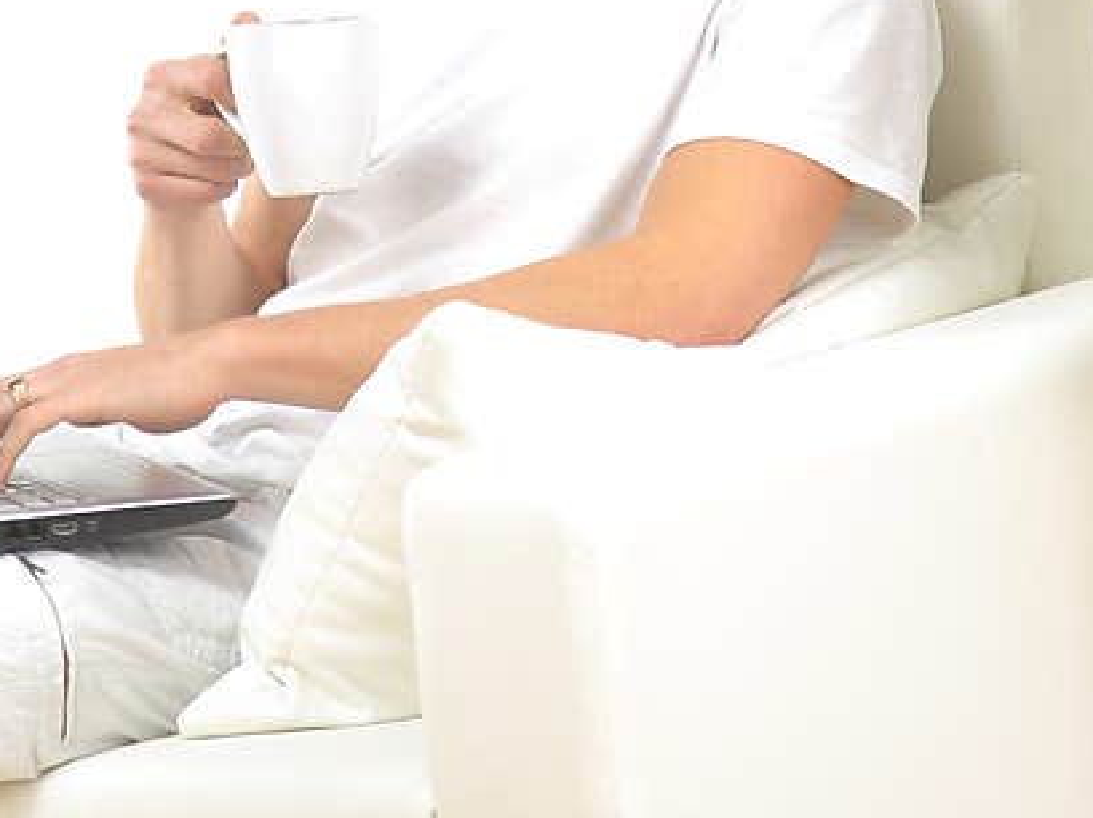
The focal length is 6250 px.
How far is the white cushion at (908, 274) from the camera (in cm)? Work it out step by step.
Opposite edges: (742, 344), (1035, 229)
Actual size ~ 17.3 cm
Apparent size = sqrt((1035 - 742)**2 + (344 - 229)**2) = 315 px
Depth = focal length * actual size / apparent size = 6250 * 17.3 / 315 = 343.3 cm
